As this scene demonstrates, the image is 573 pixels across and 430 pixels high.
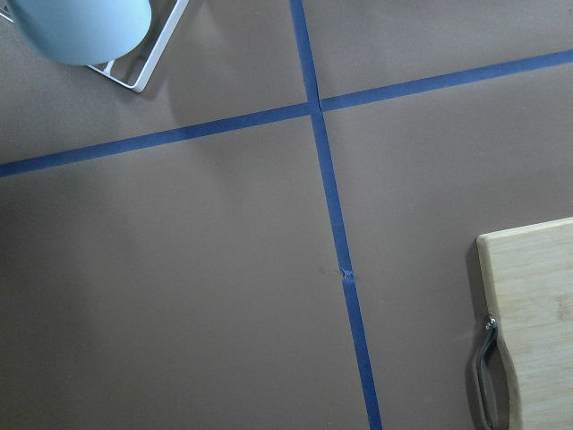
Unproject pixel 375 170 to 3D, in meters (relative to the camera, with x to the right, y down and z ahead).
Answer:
(0.068, -0.036, 0.320)

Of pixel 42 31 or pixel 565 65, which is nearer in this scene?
pixel 42 31

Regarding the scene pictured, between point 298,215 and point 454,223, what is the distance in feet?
0.393

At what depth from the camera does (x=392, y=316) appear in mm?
324

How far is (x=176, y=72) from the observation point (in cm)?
32.0

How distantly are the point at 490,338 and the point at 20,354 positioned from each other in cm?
36.8

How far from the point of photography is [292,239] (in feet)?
1.062

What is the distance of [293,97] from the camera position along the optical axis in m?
0.319

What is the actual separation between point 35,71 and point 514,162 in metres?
0.376

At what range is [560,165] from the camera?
0.317 metres

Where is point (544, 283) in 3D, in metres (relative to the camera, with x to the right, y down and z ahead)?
(0.189, 0.049, 0.305)

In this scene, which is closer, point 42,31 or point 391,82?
point 42,31

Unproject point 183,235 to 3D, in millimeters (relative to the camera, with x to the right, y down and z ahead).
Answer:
(-80, 14, 325)

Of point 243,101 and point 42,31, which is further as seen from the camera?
point 243,101

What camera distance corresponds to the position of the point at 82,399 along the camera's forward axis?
33.1cm

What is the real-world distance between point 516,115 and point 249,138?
0.204 meters

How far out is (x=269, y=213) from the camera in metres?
0.323

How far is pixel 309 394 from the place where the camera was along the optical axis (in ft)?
1.076

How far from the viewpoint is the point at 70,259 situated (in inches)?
12.88

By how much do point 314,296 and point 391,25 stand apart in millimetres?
215

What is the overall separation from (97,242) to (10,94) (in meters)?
0.134
